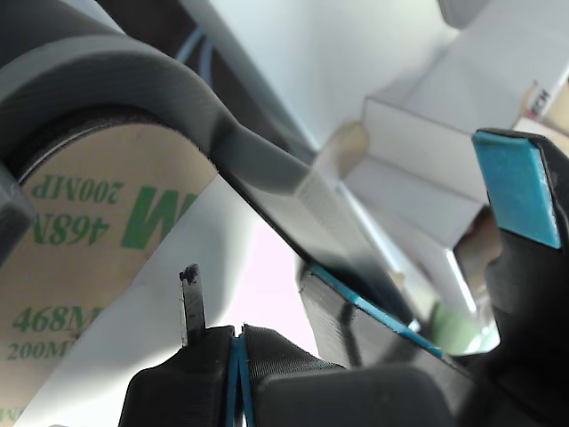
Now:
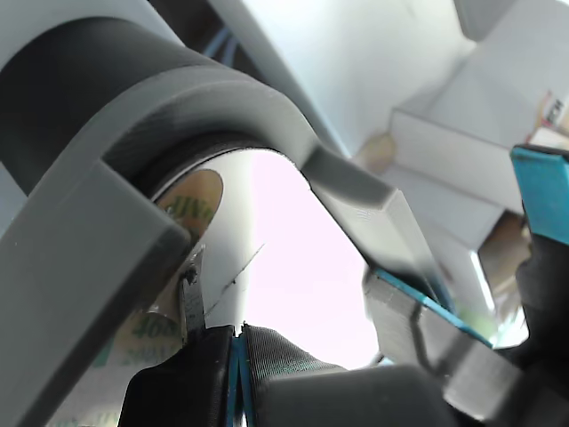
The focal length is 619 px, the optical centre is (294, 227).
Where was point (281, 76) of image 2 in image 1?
[241, 60]
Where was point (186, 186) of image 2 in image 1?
[56, 164]
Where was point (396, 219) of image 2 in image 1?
[316, 206]
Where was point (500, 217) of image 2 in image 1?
[479, 213]
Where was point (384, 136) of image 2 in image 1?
[355, 125]
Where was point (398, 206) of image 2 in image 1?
[317, 191]
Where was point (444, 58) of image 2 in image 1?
[424, 45]
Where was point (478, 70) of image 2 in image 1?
[460, 59]
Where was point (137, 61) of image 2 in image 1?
[32, 35]
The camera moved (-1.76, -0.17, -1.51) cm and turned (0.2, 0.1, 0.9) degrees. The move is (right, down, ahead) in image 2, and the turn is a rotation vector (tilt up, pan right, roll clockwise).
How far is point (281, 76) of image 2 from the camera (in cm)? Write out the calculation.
In image 1: (241, 60)
Lens distortion: too large to triangulate
Estimated depth ≈ 25.9 cm
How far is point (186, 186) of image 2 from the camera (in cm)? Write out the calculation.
In image 1: (56, 164)
Lens distortion: too large to triangulate
Estimated depth ≈ 9.8 cm
